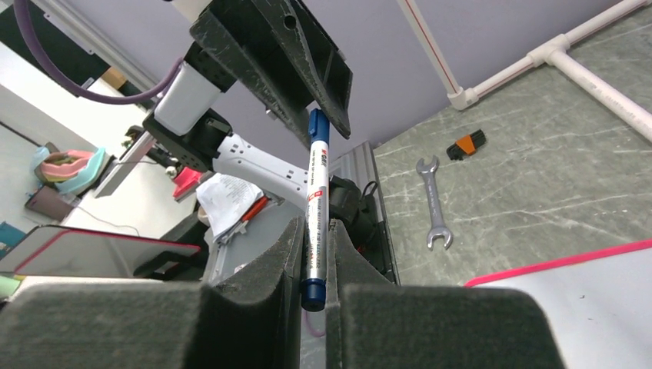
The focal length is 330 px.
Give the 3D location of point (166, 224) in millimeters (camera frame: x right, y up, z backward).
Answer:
(-1442, -358, -2890)

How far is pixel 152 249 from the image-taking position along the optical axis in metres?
1.060

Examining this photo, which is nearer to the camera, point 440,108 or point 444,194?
point 444,194

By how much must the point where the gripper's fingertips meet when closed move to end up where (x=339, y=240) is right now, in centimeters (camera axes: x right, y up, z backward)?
(0.8, 0.0, 4.1)

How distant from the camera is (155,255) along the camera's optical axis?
1105mm

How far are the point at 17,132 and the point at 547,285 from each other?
11.883 feet

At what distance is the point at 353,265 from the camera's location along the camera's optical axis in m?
0.088

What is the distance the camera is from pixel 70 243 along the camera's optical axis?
0.884 metres

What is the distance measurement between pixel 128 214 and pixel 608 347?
3115 millimetres

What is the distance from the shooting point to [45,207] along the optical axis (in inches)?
97.47

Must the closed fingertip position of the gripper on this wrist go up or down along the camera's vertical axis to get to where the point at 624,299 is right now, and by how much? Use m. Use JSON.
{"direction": "down", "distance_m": 0.068}

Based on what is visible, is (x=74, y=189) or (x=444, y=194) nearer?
(x=444, y=194)

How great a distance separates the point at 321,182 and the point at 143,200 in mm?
3157

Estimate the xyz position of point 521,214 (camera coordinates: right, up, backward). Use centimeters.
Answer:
(28.8, -4.7, -50.4)

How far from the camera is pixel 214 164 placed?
1.854 feet

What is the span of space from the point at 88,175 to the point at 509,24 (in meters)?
3.015

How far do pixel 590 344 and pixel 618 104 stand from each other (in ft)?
1.341

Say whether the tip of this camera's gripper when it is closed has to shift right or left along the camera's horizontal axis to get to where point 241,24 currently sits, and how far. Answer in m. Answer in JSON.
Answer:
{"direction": "left", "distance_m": 0.058}

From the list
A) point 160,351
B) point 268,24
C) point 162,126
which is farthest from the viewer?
point 162,126

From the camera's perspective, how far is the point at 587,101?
554 millimetres

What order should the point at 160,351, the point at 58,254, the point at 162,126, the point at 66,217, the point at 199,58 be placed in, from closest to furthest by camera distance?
the point at 160,351
the point at 199,58
the point at 162,126
the point at 58,254
the point at 66,217

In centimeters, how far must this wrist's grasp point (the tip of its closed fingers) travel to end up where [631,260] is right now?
25.2

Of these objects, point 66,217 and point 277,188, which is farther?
point 66,217

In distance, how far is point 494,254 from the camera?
0.491 metres

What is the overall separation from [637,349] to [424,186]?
0.441 metres

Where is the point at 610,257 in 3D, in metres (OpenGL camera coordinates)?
(0.215, -0.057, -0.254)

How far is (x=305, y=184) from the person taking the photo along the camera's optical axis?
0.574 meters
